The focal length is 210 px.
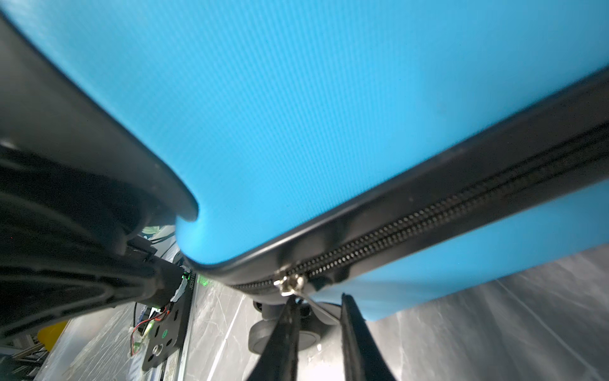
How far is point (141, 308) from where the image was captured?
41.3cm

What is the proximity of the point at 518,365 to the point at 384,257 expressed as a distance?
11.9 cm

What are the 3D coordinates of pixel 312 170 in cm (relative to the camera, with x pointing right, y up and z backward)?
(-0.2, 0.4, -6.1)

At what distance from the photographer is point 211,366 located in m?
0.242

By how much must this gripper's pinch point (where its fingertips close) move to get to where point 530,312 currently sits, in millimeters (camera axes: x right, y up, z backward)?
(128, -22, -33)

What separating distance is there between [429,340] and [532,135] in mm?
148

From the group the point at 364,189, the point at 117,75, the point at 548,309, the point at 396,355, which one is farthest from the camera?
the point at 396,355

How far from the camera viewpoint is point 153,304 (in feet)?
1.084

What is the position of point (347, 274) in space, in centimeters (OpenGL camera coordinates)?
(1.1, -3.3, -8.3)

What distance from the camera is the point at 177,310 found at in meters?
0.329

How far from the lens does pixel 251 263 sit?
0.079 m

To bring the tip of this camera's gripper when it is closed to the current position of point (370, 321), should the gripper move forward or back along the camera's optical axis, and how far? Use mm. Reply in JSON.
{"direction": "forward", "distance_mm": 81}

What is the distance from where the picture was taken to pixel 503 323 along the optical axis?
131 millimetres

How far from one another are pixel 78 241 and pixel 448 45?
12.1 cm

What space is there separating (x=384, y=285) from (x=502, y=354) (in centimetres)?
8.5

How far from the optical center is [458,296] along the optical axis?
0.152m

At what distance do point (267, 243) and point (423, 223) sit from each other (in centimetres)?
5.4

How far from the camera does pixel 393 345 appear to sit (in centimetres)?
15.7

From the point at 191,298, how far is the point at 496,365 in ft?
1.253

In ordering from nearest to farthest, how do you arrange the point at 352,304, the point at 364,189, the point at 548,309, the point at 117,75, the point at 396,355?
the point at 117,75, the point at 364,189, the point at 352,304, the point at 548,309, the point at 396,355

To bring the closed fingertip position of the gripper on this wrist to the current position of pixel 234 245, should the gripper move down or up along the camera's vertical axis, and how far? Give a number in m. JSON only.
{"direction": "up", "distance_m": 0.029}

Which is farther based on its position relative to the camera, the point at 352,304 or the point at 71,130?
the point at 352,304

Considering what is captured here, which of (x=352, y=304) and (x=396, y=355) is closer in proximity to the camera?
(x=352, y=304)

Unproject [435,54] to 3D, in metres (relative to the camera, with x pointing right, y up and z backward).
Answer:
(0.025, 0.026, -0.046)

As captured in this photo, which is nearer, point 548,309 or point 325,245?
point 325,245

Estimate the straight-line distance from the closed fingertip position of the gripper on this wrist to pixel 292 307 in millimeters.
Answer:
14

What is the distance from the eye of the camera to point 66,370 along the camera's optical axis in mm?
460
